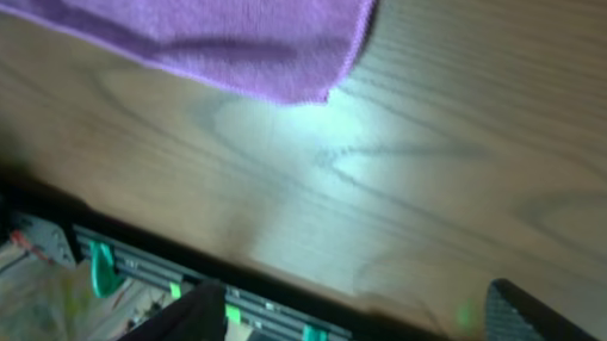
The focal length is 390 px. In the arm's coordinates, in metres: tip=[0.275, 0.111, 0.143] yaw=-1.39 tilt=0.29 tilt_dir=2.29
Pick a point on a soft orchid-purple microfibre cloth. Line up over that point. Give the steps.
Soft orchid-purple microfibre cloth: at (246, 22)
Going straight down, the gripper lands at: (420, 83)
Offset right in the picture ≈ -0.105 m
Offset up in the picture ≈ 0.028 m
Picture right, in the arm's axes = (cos(yaw), sin(yaw)) = (cos(-1.39), sin(-1.39)) = (0.180, -0.984)
Picture up, in the arm's axes = (-sin(yaw), cos(yaw)) = (0.984, 0.180)
Move = offset right × picture right + offset up × picture up = -0.105 × (0.180, -0.984) + 0.028 × (0.984, 0.180) = (0.009, 0.108) m
Target = tip + move = (0.275, 0.111) + (0.009, 0.108) = (0.284, 0.219) m
Distance to move = √(0.009² + 0.108²) = 0.108 m
Lined up to begin with (within 0.02 m)? 0.108 ≥ 0.02, so no
